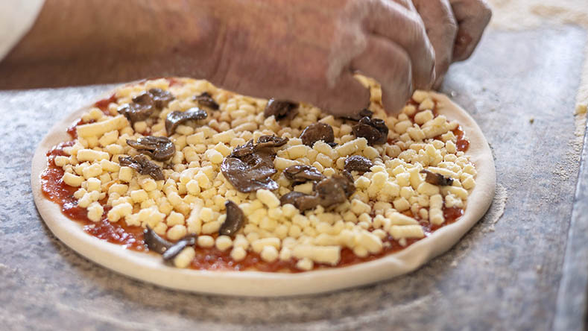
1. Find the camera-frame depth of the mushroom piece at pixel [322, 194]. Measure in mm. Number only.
603
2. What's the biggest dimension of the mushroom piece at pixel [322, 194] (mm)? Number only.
48
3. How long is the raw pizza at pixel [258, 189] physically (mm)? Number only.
307
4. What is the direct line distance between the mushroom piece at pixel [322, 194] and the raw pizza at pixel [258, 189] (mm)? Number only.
43
